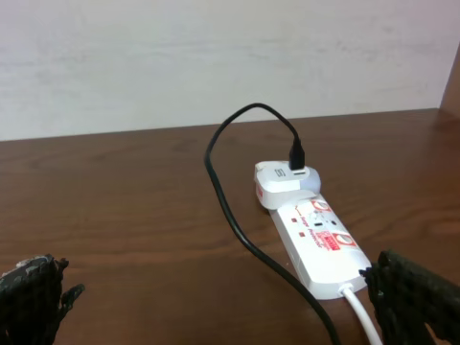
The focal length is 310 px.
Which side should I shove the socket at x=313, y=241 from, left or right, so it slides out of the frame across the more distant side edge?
Right
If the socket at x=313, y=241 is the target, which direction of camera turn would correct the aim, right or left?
Right
